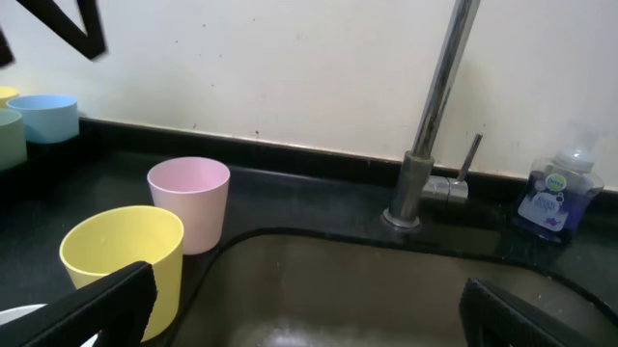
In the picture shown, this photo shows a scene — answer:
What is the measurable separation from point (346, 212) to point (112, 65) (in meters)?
0.354

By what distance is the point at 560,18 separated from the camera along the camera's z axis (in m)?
0.347

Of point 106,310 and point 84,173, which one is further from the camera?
point 84,173

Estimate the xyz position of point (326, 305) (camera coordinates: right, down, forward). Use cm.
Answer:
(1.6, 11.6, 28.4)

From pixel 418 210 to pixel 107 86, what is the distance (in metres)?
0.429

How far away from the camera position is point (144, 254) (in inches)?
9.57

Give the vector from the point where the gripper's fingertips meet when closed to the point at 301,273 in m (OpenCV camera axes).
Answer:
(-0.008, 0.066, 0.212)

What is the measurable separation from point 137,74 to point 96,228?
0.265 metres

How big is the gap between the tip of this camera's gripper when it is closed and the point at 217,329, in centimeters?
19.7

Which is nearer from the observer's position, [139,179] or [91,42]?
[91,42]

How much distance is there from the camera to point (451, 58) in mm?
293

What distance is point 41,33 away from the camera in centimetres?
39.5

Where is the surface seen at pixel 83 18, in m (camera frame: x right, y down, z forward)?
(-0.147, -0.103, 0.203)

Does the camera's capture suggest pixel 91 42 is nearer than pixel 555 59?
Yes

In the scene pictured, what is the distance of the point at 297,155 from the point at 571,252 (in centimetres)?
33.2

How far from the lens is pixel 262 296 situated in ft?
0.940

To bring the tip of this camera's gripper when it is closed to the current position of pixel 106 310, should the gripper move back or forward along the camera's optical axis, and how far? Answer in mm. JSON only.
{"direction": "back", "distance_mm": 23}

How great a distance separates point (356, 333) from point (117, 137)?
39.4 cm

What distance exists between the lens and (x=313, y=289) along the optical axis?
11.70 inches

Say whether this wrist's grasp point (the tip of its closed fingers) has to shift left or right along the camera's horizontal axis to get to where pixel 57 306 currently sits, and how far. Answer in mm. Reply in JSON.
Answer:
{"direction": "left", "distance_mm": 53}

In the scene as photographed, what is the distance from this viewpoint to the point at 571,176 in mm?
340

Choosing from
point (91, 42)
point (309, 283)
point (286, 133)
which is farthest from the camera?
point (286, 133)

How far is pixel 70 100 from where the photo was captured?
428 mm

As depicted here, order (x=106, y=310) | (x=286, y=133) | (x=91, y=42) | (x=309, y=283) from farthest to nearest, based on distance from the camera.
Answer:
(x=286, y=133) → (x=309, y=283) → (x=91, y=42) → (x=106, y=310)

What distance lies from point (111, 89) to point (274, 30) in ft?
0.775

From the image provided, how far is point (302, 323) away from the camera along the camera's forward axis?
0.263 m

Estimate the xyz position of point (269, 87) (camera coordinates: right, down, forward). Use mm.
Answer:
(-50, -114, 400)
